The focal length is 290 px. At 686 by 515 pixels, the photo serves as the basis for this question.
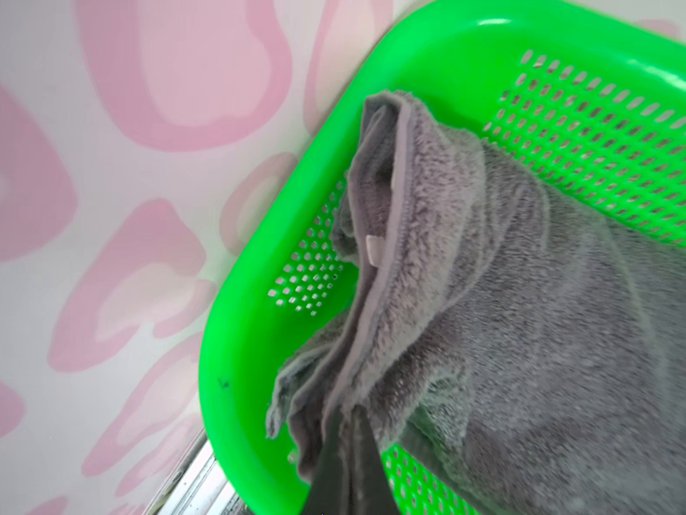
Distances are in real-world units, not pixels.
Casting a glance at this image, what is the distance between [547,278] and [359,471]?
0.15 meters

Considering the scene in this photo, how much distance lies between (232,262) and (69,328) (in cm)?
7.1

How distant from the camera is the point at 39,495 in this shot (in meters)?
0.13

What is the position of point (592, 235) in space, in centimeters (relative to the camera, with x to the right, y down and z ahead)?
(14.9, -1.2, 17.0)

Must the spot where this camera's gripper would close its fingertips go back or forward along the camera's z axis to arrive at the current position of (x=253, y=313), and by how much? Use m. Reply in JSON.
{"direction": "forward", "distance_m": 0.052}

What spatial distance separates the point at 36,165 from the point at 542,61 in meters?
0.21

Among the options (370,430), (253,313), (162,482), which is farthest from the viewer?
(162,482)

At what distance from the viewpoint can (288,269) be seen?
0.16 m

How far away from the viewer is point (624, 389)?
15.9cm

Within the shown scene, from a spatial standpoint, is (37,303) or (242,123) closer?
(37,303)

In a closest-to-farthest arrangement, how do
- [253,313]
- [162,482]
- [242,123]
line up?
[242,123]
[253,313]
[162,482]

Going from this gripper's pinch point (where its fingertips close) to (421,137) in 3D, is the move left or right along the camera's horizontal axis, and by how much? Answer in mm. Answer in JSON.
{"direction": "right", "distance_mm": 31}

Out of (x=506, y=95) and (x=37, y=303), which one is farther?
(x=506, y=95)

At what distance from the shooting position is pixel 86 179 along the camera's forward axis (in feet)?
0.25

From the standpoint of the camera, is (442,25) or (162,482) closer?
(442,25)

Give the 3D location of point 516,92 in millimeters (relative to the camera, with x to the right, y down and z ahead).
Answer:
(106, -94, 174)

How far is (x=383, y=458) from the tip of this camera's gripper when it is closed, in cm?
10.6

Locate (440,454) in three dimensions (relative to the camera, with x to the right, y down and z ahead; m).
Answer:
(0.058, 0.109, 0.171)

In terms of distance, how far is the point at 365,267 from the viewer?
0.372 feet

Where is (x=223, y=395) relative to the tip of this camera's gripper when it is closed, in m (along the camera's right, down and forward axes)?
(-0.056, 0.008, 0.039)

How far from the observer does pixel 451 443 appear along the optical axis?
163 mm

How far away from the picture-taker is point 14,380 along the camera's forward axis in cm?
9.3

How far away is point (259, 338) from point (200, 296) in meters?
0.04

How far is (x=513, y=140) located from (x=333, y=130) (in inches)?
5.36

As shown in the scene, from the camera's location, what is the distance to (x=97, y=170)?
7.8cm

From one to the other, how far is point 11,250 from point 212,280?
82 millimetres

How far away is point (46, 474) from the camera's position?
0.13m
